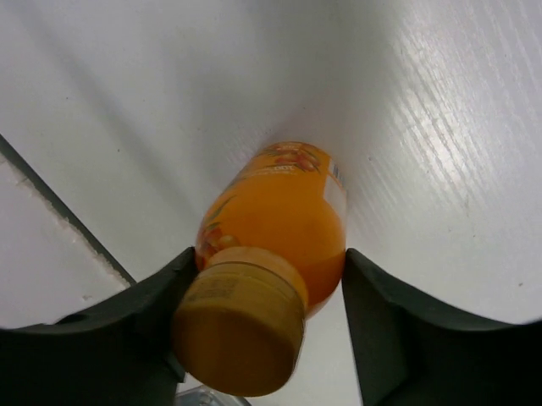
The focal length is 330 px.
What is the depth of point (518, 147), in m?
0.160
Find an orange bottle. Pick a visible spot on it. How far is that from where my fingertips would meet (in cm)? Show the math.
Where the fingertips would meet: pixel (270, 255), depth: about 14.9 cm
Orange bottle: pixel (272, 238), depth: about 11.0 cm
Ahead = object depth - fingertip depth = 11.0 - 14.9 = -3.9 cm
Right of the fingertips: about 0.1 cm
Down from the fingertips: about -1.1 cm
Straight-line distance = sqrt(ahead^2 + right^2 + down^2) = sqrt((-3.9)^2 + 0.1^2 + (-1.1)^2) = 4.1 cm
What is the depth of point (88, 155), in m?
0.214
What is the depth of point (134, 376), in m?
0.076
